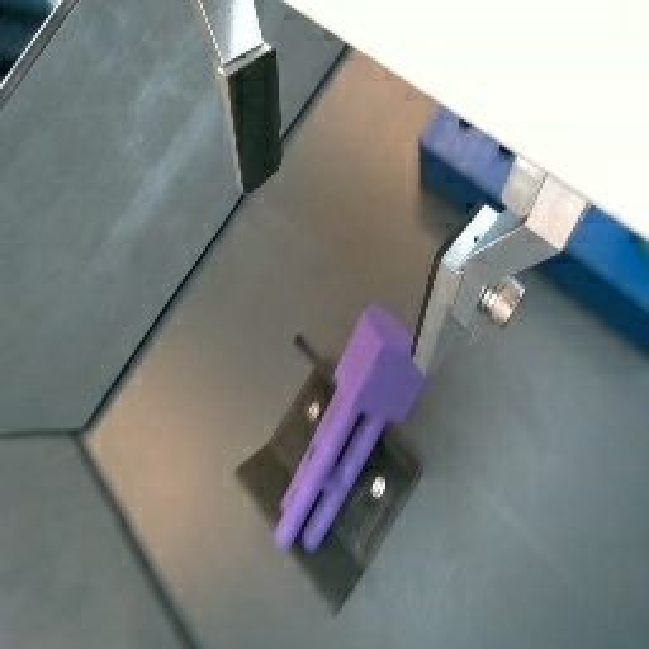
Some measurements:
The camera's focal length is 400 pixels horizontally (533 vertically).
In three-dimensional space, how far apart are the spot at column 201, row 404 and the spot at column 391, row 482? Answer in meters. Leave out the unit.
0.20

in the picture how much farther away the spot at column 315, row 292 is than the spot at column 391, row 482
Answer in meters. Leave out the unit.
0.07

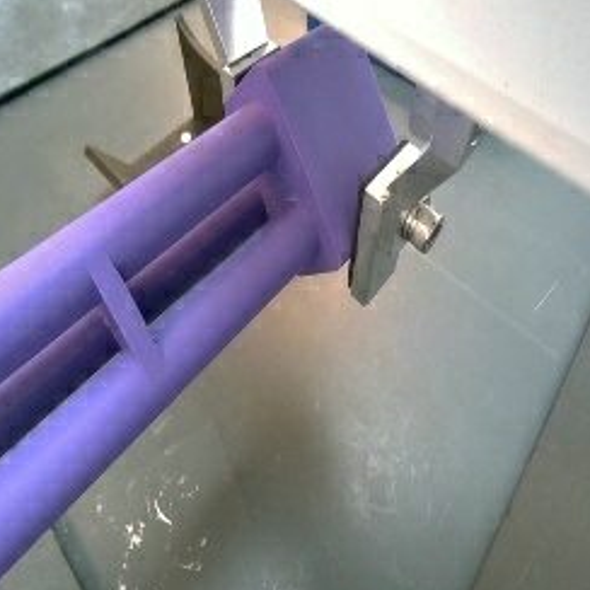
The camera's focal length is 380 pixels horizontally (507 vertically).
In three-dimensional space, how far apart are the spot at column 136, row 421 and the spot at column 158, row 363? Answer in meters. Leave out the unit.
0.01

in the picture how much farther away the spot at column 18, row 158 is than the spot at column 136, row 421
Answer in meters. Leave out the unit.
0.25

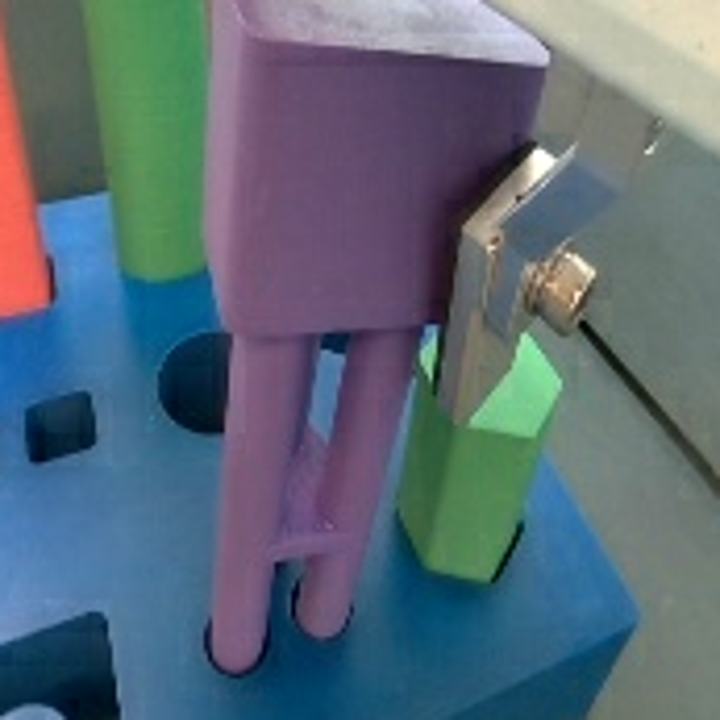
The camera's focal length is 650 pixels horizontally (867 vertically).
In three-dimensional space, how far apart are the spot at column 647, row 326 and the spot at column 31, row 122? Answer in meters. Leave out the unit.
0.33

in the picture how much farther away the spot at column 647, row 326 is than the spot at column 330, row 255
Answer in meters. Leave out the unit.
0.23

